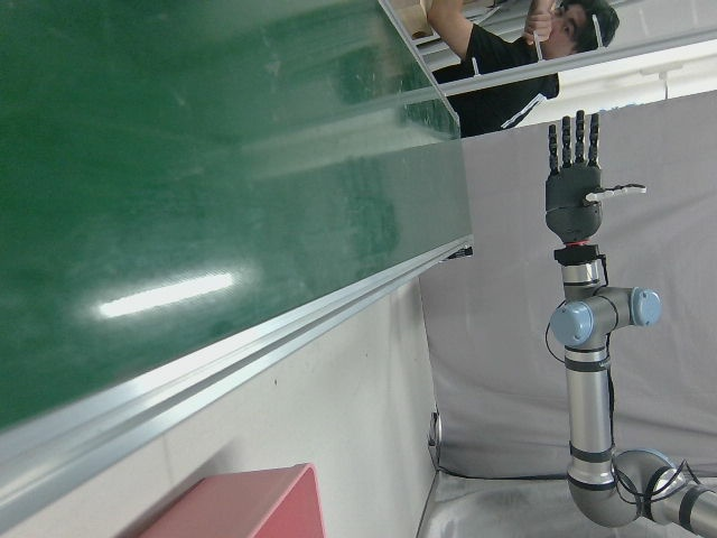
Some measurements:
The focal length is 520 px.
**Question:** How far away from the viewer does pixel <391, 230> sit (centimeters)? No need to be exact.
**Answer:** 44 cm

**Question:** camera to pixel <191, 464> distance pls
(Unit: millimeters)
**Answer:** 469 mm

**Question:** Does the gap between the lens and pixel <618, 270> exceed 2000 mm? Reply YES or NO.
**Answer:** NO

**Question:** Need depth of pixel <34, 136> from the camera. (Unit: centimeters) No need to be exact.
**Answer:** 12 cm

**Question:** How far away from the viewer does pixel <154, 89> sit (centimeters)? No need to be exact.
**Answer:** 16 cm

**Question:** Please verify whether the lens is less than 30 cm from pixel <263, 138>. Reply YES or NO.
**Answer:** YES

